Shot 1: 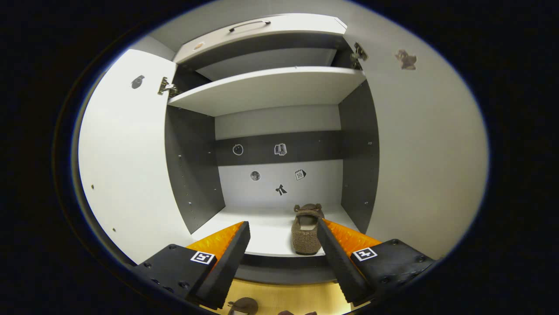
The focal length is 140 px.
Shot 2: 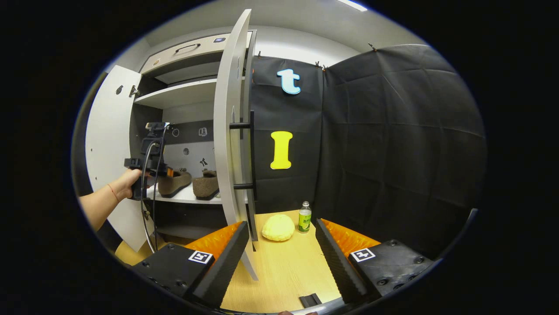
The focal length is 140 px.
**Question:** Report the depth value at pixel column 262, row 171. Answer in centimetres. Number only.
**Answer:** 108.4

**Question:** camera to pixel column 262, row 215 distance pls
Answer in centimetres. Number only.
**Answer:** 87.4

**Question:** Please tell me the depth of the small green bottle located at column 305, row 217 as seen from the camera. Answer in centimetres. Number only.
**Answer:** 67.2

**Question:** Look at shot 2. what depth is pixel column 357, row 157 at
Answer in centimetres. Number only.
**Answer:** 86.0

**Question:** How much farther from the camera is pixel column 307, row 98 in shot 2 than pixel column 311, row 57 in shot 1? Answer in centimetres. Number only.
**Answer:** 75.4

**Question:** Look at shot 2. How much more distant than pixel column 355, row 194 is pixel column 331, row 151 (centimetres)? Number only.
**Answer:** 21.4

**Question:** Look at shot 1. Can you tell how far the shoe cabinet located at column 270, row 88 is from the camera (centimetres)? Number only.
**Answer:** 30.2

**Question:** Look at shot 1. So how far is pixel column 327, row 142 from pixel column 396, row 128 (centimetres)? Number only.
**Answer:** 36.0

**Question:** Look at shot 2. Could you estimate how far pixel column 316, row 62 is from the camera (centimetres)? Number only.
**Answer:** 105.5

